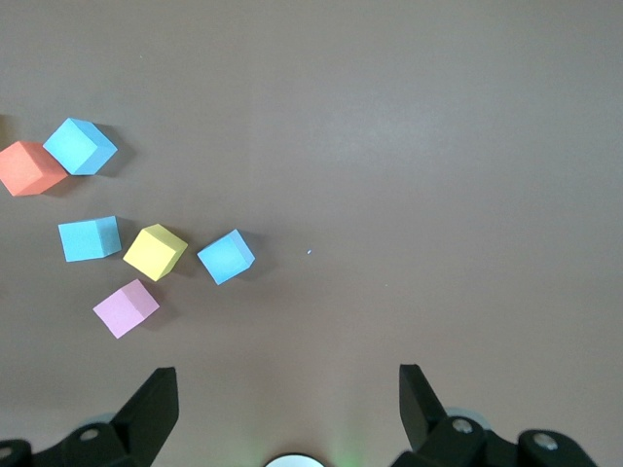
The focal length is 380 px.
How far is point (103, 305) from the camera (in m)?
0.59
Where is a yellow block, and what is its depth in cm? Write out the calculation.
Location: (157, 248)
Edge pixels: (141, 271), (168, 232)
Span in pixels = √((168 - 141)² + (271 - 232)²) = 47 px
True span ≈ 7.5 cm
Distance from the camera = focal length · true span / span in pixels = 380 · 7.5 / 47 = 60.6 cm
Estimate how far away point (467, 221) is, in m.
0.63
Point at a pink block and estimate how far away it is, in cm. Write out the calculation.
Location: (127, 308)
Edge pixels: (115, 293), (138, 323)
Span in pixels = √((138 - 115)² + (323 - 293)²) = 38 px
True span ≈ 6.0 cm
Distance from the camera = focal length · true span / span in pixels = 380 · 6.0 / 38 = 60.0 cm
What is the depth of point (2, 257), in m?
0.65
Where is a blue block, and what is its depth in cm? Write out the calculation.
Location: (76, 145)
Edge pixels: (62, 165), (98, 129)
Span in pixels = √((98 - 62)² + (165 - 129)²) = 51 px
True span ≈ 7.8 cm
Distance from the camera = focal length · true span / span in pixels = 380 · 7.8 / 51 = 58.1 cm
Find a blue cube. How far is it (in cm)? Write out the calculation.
Location: (228, 257)
Edge pixels: (208, 269), (246, 246)
Span in pixels = √((246 - 208)² + (269 - 246)²) = 44 px
True span ≈ 7.0 cm
Distance from the camera = focal length · true span / span in pixels = 380 · 7.0 / 44 = 60.5 cm
